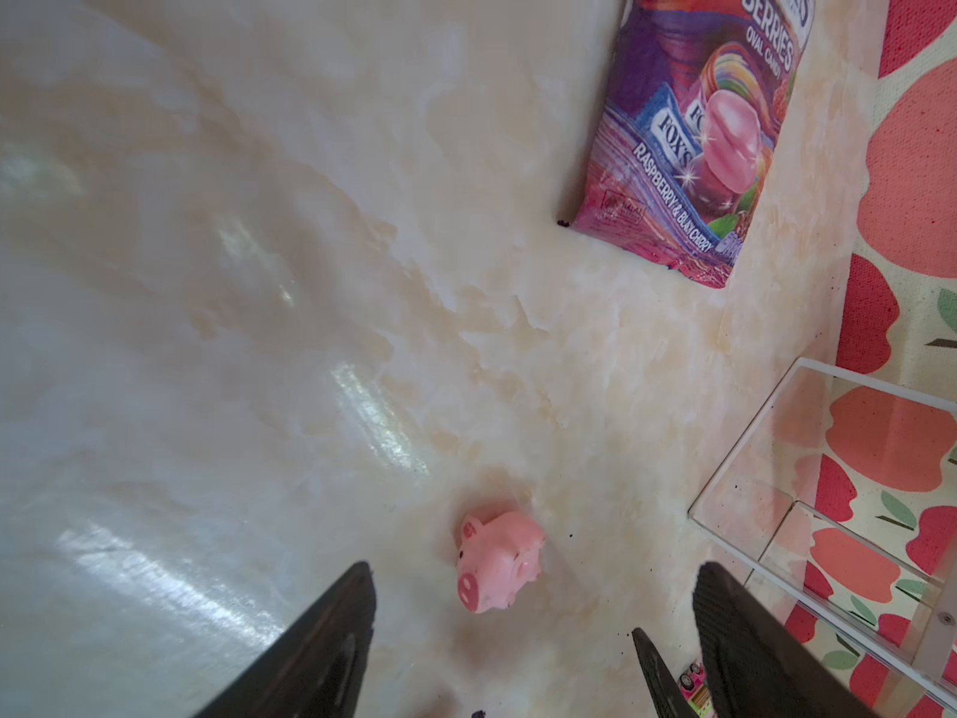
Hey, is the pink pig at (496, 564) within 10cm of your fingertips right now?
yep

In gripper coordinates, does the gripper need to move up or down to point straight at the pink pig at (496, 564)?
For pointing at the pink pig at (496, 564), the required vertical shift in gripper coordinates is down.

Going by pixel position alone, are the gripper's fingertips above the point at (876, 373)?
Nope.

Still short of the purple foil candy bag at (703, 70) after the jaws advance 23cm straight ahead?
nope

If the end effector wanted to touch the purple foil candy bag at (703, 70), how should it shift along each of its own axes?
In the end effector's own frame, reaching the purple foil candy bag at (703, 70) takes a move of 6.7cm right, 10.8cm up and 12.2cm forward.

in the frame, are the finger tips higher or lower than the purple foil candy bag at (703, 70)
In the frame, the finger tips appear lower than the purple foil candy bag at (703, 70).

